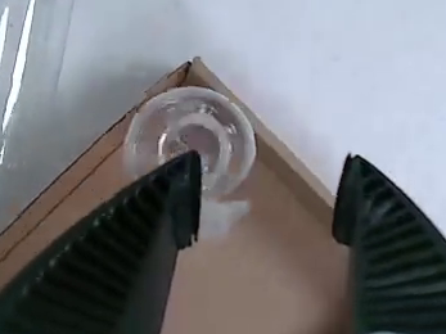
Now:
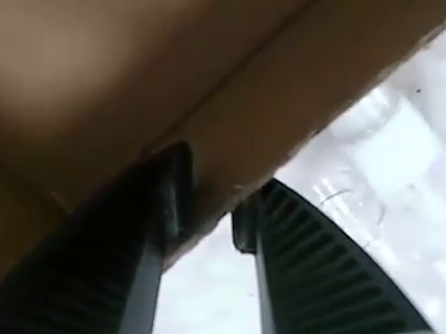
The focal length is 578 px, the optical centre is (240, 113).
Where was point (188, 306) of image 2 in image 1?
out of view
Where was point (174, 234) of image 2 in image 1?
on the gripper
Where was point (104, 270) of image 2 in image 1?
on the gripper
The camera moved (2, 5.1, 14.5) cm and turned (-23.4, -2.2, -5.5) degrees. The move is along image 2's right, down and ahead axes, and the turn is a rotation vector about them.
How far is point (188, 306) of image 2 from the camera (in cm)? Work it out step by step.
Match in image 1: out of view, so can't triangulate
Depth by eye ≈ 17.5 cm
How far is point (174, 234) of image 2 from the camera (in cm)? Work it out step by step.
Match in image 1: it moves with the camera, so can't triangulate
Depth by eye ≈ 12.2 cm
